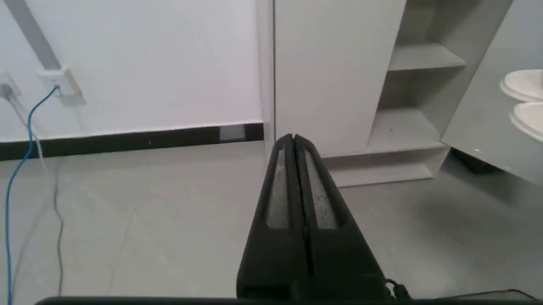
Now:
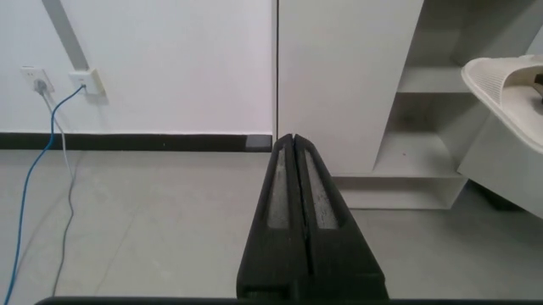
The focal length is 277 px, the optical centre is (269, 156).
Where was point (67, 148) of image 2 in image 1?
[44, 156]
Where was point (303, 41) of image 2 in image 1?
[297, 26]
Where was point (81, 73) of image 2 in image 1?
[53, 73]
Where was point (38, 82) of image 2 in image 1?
[3, 86]
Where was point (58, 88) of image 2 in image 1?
[25, 91]
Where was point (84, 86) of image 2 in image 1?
[58, 87]
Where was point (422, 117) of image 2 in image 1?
[403, 93]
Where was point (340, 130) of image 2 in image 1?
[334, 111]
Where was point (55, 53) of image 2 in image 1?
[20, 53]
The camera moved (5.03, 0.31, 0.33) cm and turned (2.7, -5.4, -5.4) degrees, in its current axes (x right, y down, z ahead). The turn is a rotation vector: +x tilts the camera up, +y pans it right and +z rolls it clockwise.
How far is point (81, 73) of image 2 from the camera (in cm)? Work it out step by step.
In image 1: (53, 73)
Lens distortion: small
Without the rotation = (53, 73) rotated by (-2.7, 5.4, 5.4) degrees = (102, 75)
Disparity in x = 102 - 81 = 21 px
Pixels from centre = 102 - 269 = -167 px
Depth = (focal length * move right - pixels from centre * move ahead) / disparity = (277 * 5.03 - (-167) * 0.33) / 21 = (1393.31 - (-55.11)) / 21 = 1448.42 / 21 = 69.0 cm
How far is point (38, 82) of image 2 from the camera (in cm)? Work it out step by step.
In image 1: (3, 86)
Lens distortion: small
Without the rotation = (3, 86) rotated by (-2.7, 5.4, 5.4) degrees = (58, 83)
Disparity in x = 58 - 38 = 20 px
Pixels from centre = 58 - 269 = -211 px
Depth = (focal length * move right - pixels from centre * move ahead) / disparity = (277 * 5.03 - (-211) * 0.33) / 20 = (1393.31 - (-69.63)) / 20 = 1462.94 / 20 = 73.1 cm
